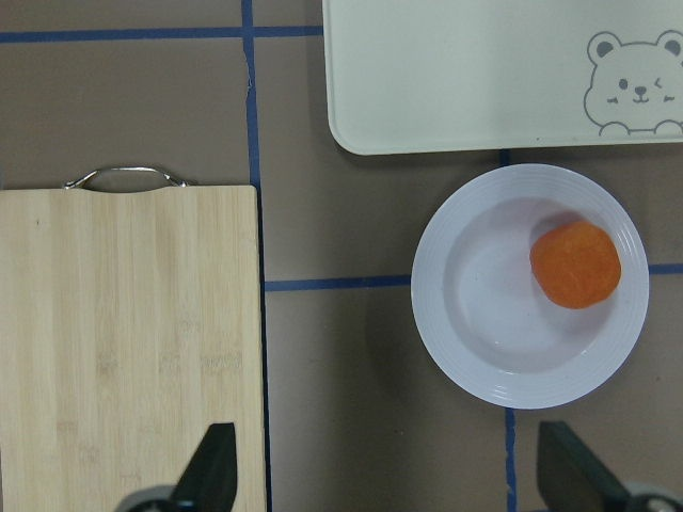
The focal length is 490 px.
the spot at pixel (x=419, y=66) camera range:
46.9 cm
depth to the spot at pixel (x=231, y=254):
45.5 cm
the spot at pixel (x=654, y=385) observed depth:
49.6 cm
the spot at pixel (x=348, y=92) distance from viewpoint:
46.5 cm
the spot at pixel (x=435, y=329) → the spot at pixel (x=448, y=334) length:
1.4 cm
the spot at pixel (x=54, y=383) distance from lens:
45.1 cm
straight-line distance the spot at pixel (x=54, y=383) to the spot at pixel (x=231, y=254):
19.9 cm
